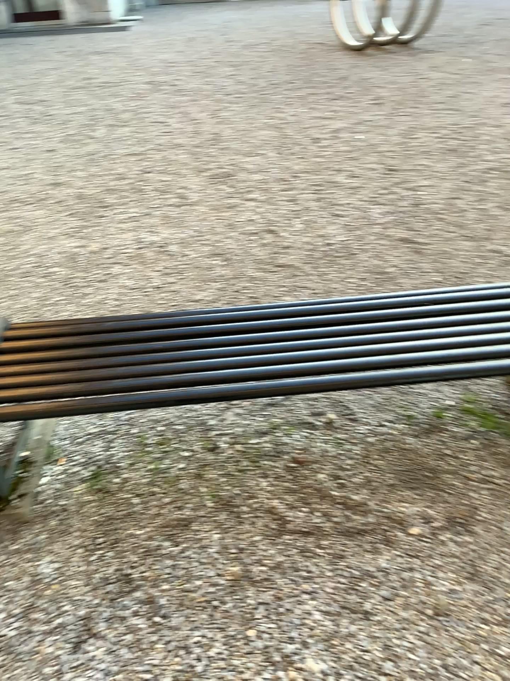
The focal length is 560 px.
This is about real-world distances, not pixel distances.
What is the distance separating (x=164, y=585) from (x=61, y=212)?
3.24 metres

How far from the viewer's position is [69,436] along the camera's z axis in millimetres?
2162

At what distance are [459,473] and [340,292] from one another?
134 cm

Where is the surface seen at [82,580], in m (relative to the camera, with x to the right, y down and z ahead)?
(-0.52, 0.74, 1.69)

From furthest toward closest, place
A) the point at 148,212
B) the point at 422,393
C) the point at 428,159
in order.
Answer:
the point at 428,159 → the point at 148,212 → the point at 422,393

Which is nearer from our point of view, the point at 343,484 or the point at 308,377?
the point at 308,377

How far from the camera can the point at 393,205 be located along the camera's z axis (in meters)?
4.07

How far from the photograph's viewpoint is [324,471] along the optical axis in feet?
6.56

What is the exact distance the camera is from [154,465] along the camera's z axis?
2061 millimetres

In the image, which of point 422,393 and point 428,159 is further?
point 428,159

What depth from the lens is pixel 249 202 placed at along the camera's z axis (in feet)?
13.8

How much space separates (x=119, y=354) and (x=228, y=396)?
0.43 m

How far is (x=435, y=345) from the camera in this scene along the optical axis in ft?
5.85

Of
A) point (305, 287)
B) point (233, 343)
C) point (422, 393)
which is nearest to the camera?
point (233, 343)

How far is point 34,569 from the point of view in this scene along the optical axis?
1.73 m

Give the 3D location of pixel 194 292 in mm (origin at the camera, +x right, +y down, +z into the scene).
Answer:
(-333, -225, 3119)

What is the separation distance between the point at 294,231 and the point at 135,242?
1.06 metres

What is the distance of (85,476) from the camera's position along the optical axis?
6.64 ft

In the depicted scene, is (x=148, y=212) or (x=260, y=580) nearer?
(x=260, y=580)

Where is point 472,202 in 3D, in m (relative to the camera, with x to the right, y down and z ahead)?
(1.58, -0.94, 4.05)

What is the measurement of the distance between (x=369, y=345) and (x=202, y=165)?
141 inches

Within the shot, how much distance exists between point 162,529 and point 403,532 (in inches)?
30.5

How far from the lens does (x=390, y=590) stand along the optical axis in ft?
5.27
